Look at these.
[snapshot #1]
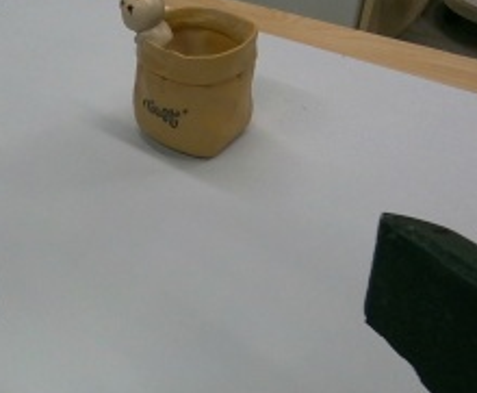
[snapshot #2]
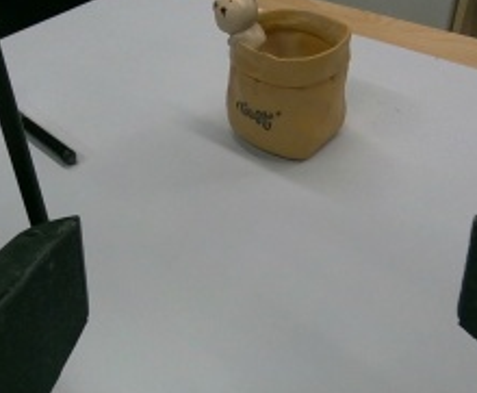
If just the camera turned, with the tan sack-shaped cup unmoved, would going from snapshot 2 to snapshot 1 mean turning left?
no
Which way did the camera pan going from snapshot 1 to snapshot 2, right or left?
left
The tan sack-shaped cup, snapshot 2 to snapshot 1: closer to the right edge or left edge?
left edge
